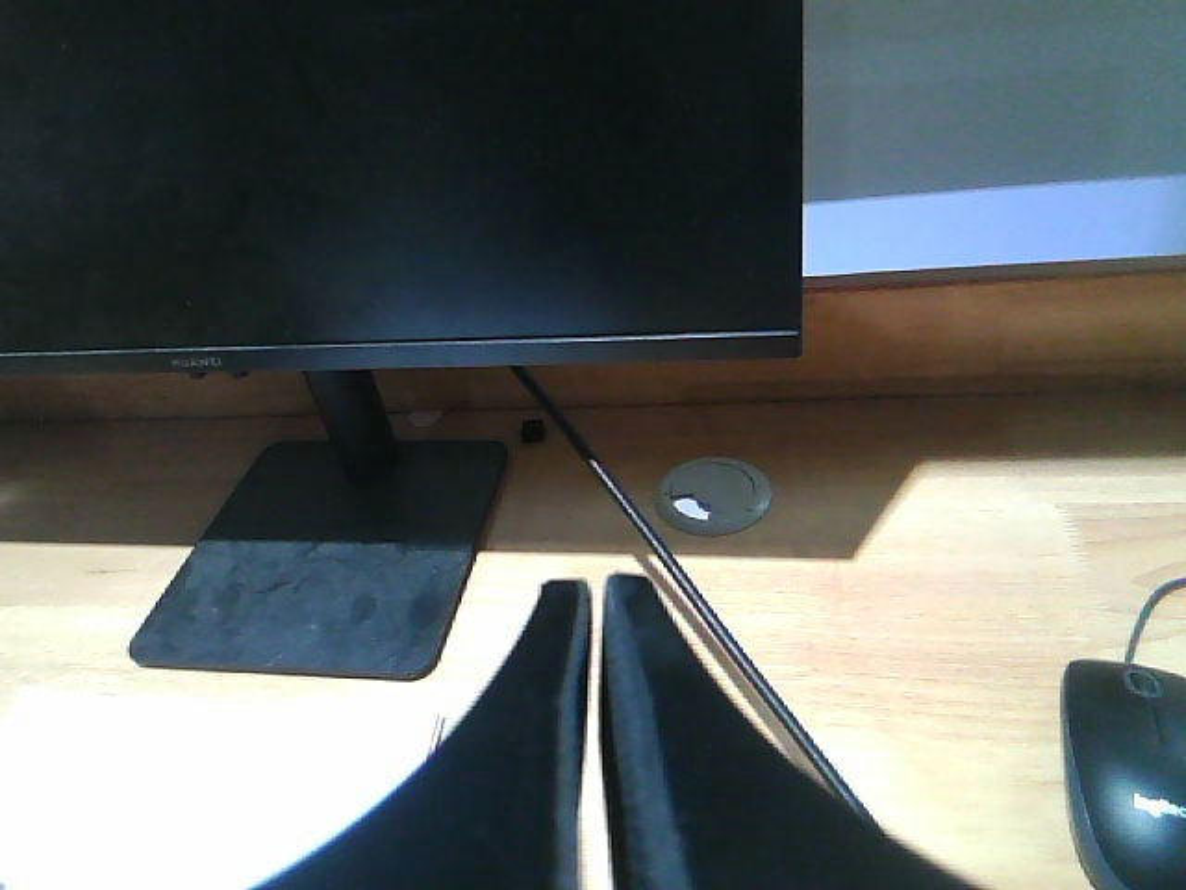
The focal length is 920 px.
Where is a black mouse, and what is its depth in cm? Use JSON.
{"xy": [1131, 770], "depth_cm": 34.3}
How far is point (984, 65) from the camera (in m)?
0.952
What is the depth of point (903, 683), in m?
0.424
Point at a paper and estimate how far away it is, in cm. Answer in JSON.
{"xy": [186, 798], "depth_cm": 42.0}
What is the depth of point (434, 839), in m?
0.064
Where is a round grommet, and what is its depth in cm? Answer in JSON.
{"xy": [716, 497], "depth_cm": 54.0}
